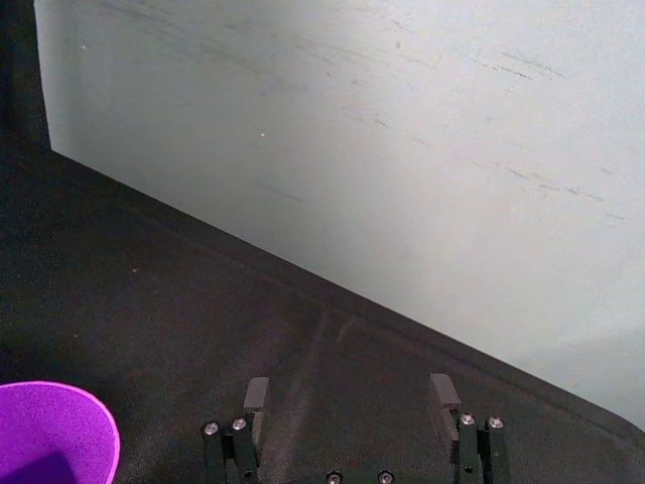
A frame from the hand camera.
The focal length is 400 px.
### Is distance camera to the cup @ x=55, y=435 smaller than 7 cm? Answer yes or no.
No.

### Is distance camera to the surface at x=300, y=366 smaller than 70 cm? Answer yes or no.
Yes.

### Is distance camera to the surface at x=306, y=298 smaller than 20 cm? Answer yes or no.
No.

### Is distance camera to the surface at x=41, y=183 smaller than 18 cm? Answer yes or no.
No.

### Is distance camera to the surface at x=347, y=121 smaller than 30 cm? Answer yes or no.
No.

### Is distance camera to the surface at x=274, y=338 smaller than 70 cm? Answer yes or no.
Yes.

